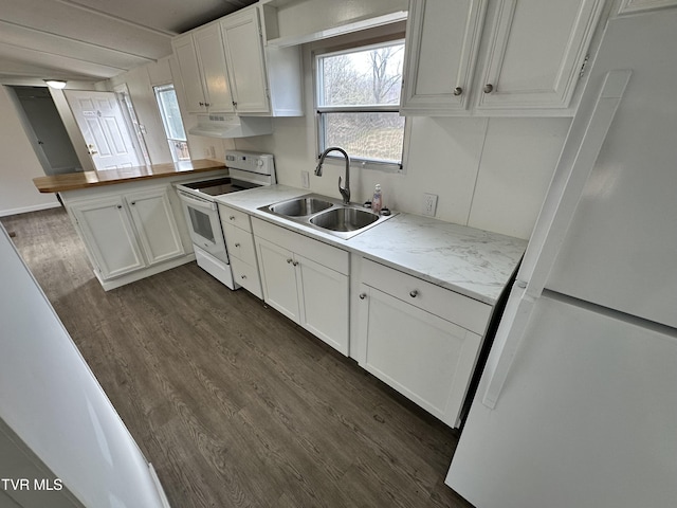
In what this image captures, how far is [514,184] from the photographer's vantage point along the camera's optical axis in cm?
131

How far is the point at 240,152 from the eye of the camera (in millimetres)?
2561

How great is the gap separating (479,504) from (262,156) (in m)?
2.59

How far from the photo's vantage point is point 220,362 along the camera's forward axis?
1.79 metres

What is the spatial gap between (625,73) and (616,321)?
517 mm

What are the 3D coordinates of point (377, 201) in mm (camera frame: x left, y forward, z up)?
(-242, 1688, 329)

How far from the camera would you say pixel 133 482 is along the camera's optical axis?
0.79m

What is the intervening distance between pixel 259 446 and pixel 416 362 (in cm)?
89

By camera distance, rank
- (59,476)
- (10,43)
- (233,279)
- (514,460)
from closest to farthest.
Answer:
(59,476), (514,460), (233,279), (10,43)

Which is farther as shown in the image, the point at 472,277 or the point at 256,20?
the point at 256,20

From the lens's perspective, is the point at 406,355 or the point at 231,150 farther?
the point at 231,150

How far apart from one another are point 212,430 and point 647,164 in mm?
1900

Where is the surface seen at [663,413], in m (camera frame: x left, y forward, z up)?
(-0.74, 0.61, -0.36)

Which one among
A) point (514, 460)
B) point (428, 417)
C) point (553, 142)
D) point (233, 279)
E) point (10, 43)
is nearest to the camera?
point (514, 460)

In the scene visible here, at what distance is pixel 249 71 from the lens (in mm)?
1884

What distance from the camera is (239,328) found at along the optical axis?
6.80 ft

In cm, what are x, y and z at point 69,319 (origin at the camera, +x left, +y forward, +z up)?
(219, 219, -53)

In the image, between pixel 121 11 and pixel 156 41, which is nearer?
pixel 121 11

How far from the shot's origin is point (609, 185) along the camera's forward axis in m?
0.56

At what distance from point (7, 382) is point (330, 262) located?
3.91ft

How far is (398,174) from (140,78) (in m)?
4.21

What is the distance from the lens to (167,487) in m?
1.20

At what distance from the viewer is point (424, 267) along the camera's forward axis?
3.68 ft
